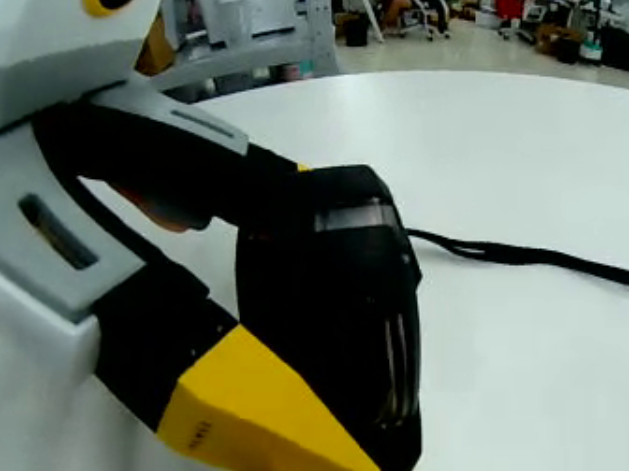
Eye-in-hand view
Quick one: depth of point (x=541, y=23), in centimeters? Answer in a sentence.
In camera coordinates, point (x=541, y=23) has a depth of 327.0 centimeters.
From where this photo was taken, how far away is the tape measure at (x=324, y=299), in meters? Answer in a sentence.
Relative to the camera, the tape measure at (x=324, y=299) sits at a depth of 0.087 meters.
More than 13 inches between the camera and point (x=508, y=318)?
Nope.
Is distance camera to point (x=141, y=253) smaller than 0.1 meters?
Yep.
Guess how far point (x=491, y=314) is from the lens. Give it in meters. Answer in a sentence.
The z-distance from the camera to point (x=491, y=314) is 0.162 meters.
